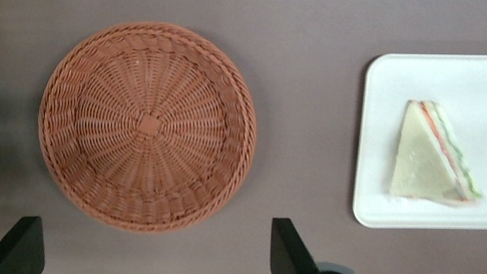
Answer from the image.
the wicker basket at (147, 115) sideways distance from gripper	Left 4.5 centimeters
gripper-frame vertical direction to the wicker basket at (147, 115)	Down
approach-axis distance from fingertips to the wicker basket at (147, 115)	39.4 centimeters
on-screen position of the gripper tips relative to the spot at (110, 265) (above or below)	Above
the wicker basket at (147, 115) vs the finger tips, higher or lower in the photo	Higher
